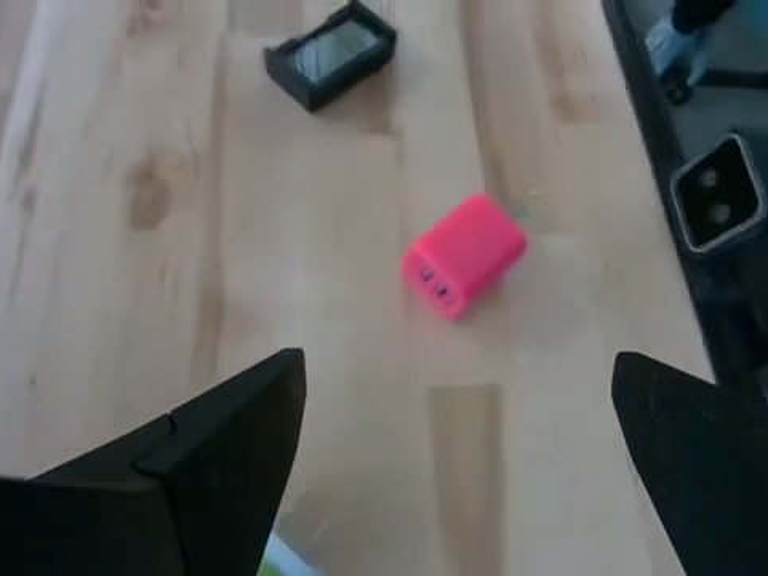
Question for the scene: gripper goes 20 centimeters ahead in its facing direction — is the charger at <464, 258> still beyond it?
Nope.

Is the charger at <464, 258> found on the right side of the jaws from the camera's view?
Yep.

